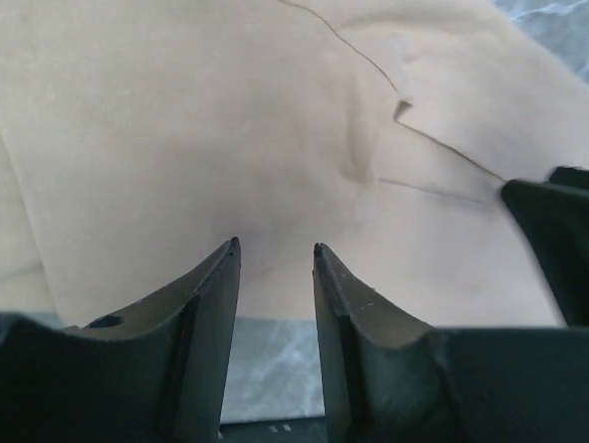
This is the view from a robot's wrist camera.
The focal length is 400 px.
lateral move to align with the tan cloth @ (185,106): Left by 0.049 m.
the tan cloth @ (185,106) ahead of fingertips along the approach axis: 0.081 m.
